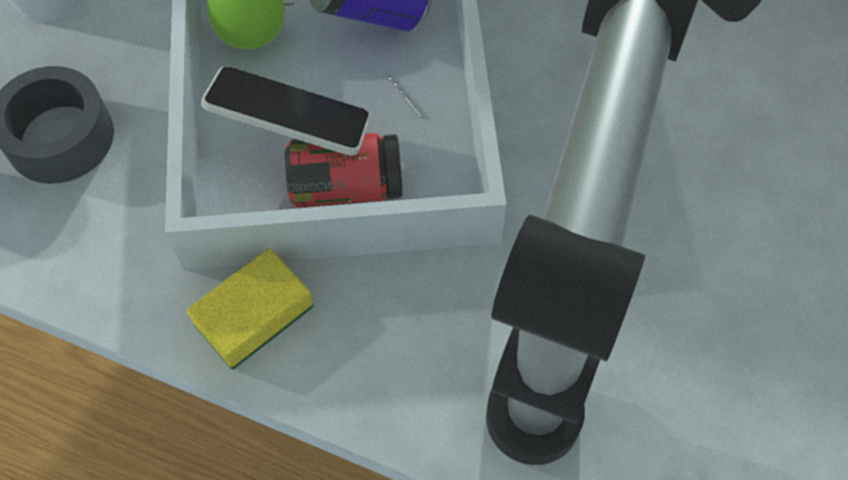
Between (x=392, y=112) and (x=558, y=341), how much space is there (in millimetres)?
516

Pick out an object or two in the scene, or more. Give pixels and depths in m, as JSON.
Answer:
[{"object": "phone", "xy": [286, 110], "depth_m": 0.931}, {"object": "sponge", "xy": [250, 308], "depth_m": 0.896}]

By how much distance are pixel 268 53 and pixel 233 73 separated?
119 millimetres

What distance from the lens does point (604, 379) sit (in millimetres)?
898

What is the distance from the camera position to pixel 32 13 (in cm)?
106.8

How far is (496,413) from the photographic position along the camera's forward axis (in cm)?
84.8

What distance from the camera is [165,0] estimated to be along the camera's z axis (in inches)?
43.29

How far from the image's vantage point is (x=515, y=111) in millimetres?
1030

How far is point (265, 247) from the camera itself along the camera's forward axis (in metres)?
0.93

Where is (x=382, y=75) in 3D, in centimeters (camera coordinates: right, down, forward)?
(-4.3, -17.0, 104.8)

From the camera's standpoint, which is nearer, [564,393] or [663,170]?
[564,393]

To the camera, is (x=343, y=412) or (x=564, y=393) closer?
(x=564, y=393)

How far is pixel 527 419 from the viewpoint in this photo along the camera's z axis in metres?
0.81

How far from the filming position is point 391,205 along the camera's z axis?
0.89m

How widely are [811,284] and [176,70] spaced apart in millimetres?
629

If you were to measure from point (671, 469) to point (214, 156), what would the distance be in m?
0.52

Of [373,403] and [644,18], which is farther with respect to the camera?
[373,403]

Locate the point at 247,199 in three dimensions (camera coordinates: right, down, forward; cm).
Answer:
(-17.1, -3.9, 98.1)
